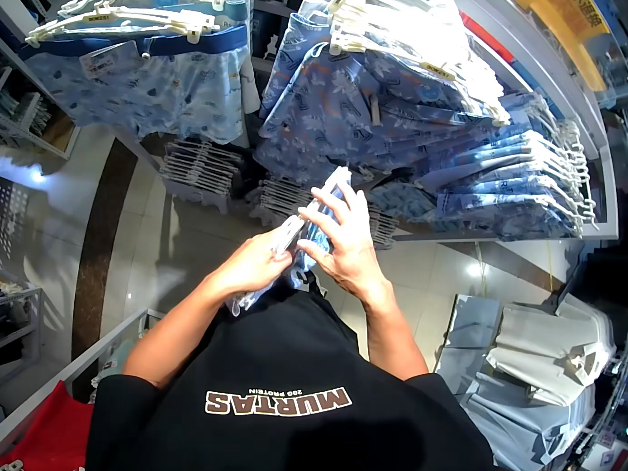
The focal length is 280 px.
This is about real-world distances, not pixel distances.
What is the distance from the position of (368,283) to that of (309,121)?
0.301 meters

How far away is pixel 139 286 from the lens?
136.5 cm

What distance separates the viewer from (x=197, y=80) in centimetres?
31.8

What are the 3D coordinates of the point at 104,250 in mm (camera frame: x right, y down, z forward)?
(-1215, 76, 1275)

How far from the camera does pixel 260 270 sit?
1.185 ft

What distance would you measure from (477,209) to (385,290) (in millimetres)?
277

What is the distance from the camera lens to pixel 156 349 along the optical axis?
1.059ft

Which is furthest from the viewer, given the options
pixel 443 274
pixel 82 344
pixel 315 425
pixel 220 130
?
pixel 443 274

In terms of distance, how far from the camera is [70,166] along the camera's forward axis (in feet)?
4.179

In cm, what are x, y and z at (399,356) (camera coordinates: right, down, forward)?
(13.7, 18.5, 39.0)

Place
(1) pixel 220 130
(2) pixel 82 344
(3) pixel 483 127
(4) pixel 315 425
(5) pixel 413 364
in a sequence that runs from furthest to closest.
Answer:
(2) pixel 82 344, (1) pixel 220 130, (5) pixel 413 364, (3) pixel 483 127, (4) pixel 315 425

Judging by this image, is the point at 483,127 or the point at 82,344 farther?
the point at 82,344

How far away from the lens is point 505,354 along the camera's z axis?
1325 millimetres

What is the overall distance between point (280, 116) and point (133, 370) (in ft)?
1.575

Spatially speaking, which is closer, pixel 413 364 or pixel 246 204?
pixel 413 364

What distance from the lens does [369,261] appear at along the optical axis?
0.375 meters

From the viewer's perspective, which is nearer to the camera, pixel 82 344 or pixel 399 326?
pixel 399 326

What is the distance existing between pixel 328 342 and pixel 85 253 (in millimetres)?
1676

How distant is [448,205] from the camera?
552 mm

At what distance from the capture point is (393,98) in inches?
14.93

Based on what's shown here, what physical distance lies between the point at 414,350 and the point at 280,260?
0.864 ft

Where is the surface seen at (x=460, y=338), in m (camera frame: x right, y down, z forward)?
(1.329, 0.883, 2.096)

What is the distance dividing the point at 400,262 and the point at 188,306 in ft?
6.380
